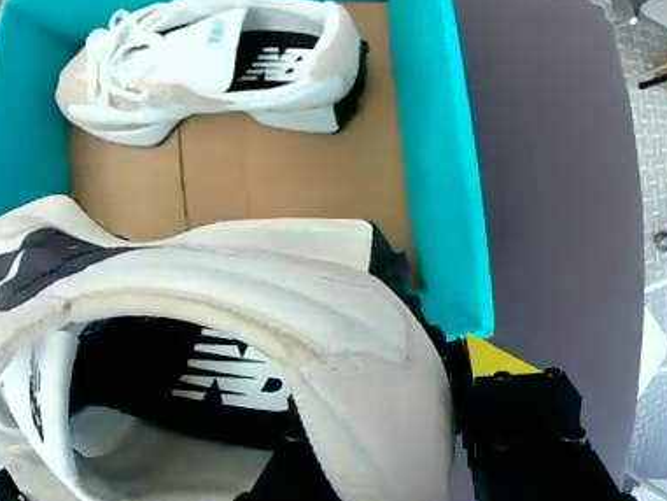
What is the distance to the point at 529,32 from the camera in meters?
0.318

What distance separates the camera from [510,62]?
0.323 meters

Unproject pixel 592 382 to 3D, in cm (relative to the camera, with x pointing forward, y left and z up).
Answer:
(37.6, -32.2, -19.0)

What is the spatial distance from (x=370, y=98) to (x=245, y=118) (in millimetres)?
116

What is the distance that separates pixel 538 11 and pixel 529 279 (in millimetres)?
319

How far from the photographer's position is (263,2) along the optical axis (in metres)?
0.219

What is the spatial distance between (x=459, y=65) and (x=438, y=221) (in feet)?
0.368

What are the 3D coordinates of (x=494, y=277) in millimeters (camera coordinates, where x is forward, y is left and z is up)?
(349, -162, -30)

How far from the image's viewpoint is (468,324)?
0.727ft

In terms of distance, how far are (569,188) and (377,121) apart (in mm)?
228

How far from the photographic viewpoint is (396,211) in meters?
0.330

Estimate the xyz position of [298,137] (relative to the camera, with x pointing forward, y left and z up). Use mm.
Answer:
(319, 34, 98)

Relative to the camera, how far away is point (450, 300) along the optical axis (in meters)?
0.260

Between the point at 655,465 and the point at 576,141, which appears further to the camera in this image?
the point at 655,465

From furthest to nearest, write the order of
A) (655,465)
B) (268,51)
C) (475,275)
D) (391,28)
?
(655,465), (391,28), (268,51), (475,275)

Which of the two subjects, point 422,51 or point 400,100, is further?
point 400,100

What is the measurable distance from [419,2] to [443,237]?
17.3 cm

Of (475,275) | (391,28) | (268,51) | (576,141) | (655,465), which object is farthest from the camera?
(655,465)

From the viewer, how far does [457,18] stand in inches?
12.43

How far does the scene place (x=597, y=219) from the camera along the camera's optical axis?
0.347m

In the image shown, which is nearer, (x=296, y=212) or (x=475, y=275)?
(x=475, y=275)

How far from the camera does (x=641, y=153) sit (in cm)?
114.1

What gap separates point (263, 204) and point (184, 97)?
132mm
